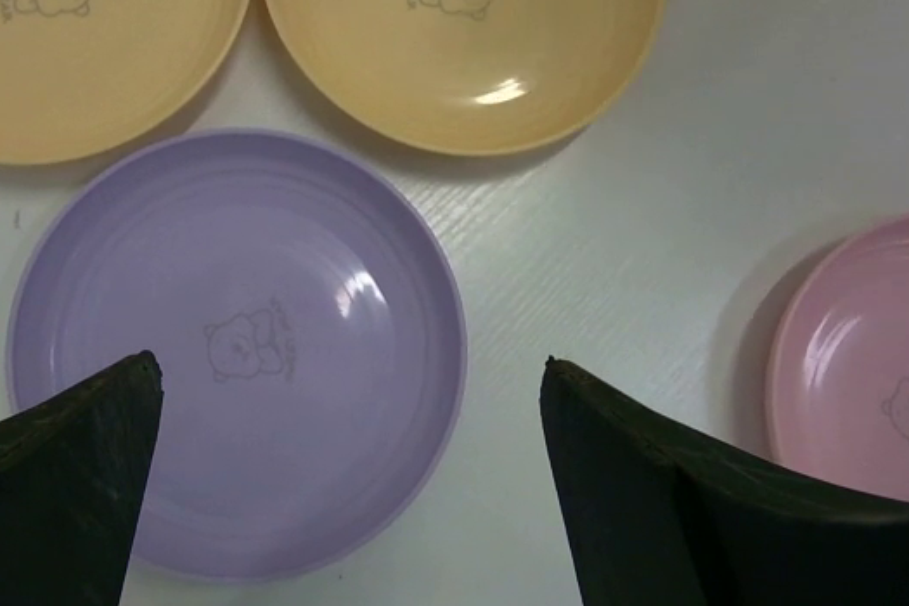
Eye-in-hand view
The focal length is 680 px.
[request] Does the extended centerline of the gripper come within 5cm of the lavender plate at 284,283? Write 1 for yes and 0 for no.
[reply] 0
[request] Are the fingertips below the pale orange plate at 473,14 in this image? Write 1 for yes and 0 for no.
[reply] 1.
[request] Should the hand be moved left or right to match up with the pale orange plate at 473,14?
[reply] Right.
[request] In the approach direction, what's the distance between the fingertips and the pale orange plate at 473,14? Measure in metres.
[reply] 0.247m.
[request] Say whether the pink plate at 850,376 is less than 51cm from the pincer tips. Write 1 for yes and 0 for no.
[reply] 1
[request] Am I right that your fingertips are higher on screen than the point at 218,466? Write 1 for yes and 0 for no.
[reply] 1.
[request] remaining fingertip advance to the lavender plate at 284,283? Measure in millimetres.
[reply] 129mm.
